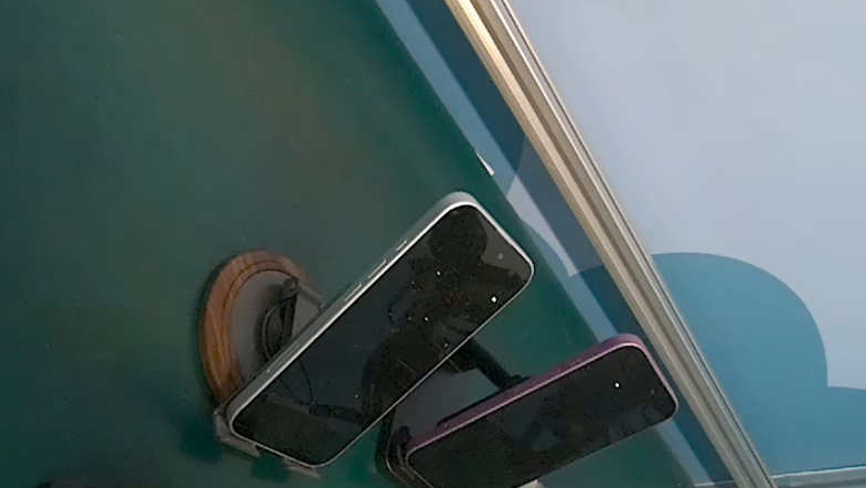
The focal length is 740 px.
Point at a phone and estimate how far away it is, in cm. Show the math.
Position in the image: (455, 272)
Endpoints: (261, 450), (500, 227)
Apparent span = √((500 - 261)² + (450 - 227)²) = 327 px
Physical span ≈ 14.5 cm
Depth = focal length × physical span / apparent span = 740 × 14.5 / 327 = 32.8 cm
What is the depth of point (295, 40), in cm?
43.9
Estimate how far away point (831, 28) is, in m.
0.488
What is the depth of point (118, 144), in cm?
32.4
